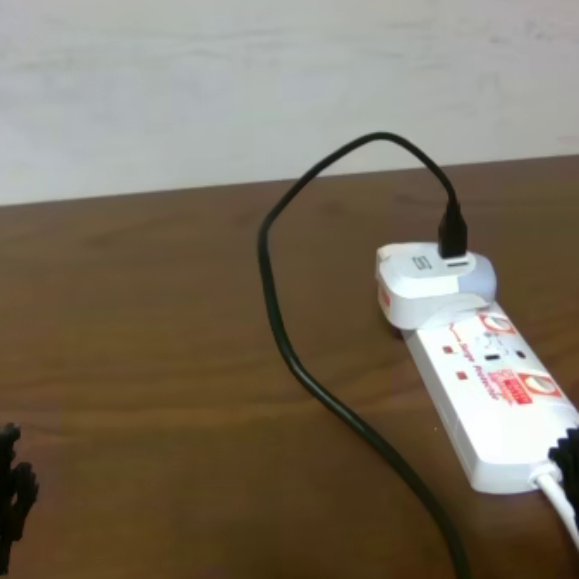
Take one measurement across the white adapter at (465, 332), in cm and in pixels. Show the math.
True span ≈ 15.0 cm
Opposite edges: (420, 244), (538, 475)
Apparent span = √((538 − 420)² + (475 − 244)²) = 259 px
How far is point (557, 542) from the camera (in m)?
0.245
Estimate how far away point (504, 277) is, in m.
0.430
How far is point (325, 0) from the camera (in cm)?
53.5
